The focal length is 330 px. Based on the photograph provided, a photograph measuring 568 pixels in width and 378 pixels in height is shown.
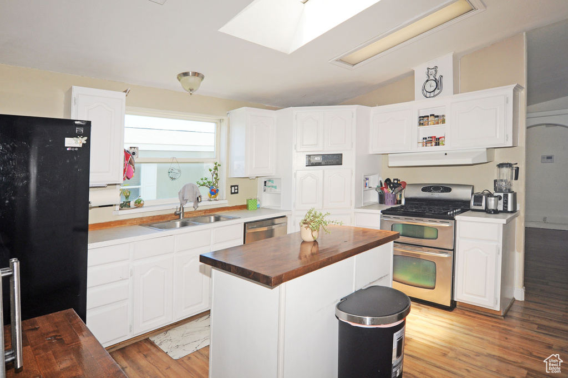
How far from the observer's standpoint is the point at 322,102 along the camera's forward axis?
4828 mm

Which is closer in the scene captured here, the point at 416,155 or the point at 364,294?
the point at 364,294

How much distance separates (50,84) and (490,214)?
13.9 ft

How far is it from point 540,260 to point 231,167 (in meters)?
4.92

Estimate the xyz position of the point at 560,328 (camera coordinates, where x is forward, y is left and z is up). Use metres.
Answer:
(2.96, -2.47, -1.24)

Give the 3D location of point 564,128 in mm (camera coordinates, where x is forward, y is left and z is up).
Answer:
(7059, -5972, 1294)

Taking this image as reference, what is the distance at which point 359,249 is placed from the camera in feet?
6.90

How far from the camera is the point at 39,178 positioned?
1948 millimetres

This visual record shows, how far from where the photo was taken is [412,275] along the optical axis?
359cm

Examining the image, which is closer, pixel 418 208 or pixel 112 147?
pixel 112 147

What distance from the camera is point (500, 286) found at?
3125 millimetres

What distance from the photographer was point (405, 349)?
8.79ft

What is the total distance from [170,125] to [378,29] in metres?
2.35

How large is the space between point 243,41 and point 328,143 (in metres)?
1.73

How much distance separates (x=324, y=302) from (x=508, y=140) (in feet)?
8.72

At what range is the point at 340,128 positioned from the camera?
161 inches

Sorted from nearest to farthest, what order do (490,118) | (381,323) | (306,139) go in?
1. (381,323)
2. (490,118)
3. (306,139)

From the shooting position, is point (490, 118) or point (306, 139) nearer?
point (490, 118)

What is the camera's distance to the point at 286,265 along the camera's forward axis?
5.54 ft

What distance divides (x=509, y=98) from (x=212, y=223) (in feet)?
10.4

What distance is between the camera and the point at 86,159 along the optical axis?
214cm

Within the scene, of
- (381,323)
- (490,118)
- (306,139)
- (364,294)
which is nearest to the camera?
(381,323)

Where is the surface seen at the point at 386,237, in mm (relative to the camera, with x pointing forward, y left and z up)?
(2391, -742, -350)
